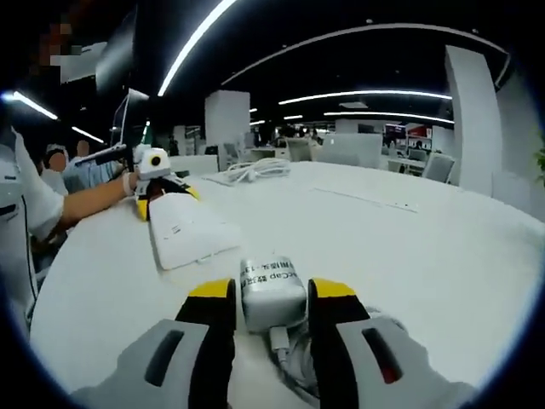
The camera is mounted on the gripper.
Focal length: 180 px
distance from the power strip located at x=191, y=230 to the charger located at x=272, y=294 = 12 cm
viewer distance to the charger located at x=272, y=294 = 9 cm
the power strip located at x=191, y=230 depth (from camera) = 17 cm
